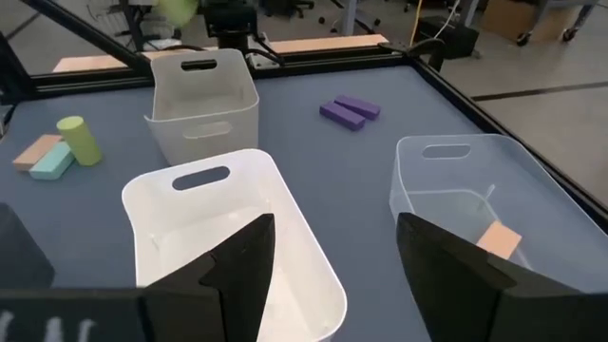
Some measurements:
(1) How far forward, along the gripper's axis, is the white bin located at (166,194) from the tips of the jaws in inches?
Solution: 7
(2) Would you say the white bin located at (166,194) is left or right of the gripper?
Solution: left
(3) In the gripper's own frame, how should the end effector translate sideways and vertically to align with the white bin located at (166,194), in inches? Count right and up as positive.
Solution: -6, -3
